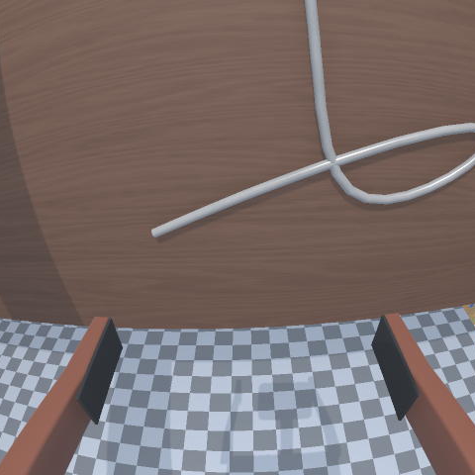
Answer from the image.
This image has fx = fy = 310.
| offset from gripper axis to pixel (404, 187) | 0.103 m to the right, 0.015 m up |
| pixel (292, 19) left/right of gripper | Right |
| forward TCP travel left to pixel (404, 187) | 0.105 m |
| pixel (292, 19) distance from lens | 0.134 m |
